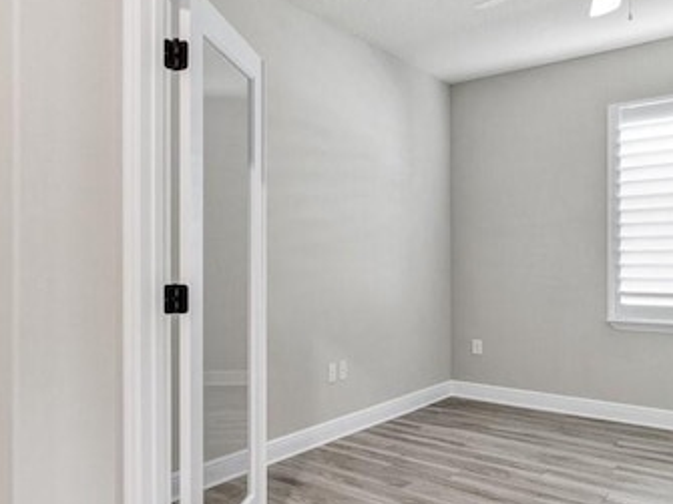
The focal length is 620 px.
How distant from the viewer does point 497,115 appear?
529cm

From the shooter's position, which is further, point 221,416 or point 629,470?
point 629,470

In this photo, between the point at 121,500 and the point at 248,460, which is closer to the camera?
the point at 121,500

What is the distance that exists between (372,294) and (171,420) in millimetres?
2744

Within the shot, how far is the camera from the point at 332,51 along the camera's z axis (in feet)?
13.3

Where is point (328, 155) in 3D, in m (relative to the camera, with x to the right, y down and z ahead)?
(-0.07, -0.61, 4.00)

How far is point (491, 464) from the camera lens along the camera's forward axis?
3.63m

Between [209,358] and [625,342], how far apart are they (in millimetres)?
3658

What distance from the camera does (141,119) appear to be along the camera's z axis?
1651mm

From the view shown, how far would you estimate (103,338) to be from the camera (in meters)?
1.67

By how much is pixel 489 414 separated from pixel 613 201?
1757 mm

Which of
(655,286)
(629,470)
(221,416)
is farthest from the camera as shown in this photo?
(655,286)

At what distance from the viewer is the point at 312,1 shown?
3664 mm

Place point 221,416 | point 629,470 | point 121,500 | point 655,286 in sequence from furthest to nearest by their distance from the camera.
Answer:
point 655,286 > point 629,470 > point 221,416 > point 121,500

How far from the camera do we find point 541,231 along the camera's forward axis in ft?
16.6

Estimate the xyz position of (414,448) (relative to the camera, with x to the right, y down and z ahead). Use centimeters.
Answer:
(45, 120, 387)

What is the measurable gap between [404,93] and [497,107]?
87cm

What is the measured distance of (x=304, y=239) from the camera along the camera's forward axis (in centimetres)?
377

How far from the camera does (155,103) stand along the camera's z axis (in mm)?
1678

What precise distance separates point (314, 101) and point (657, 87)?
2416mm

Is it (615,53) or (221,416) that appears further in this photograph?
(615,53)

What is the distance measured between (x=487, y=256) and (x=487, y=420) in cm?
137

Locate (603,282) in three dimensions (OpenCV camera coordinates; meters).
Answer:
(1.87, 0.22, 4.80)
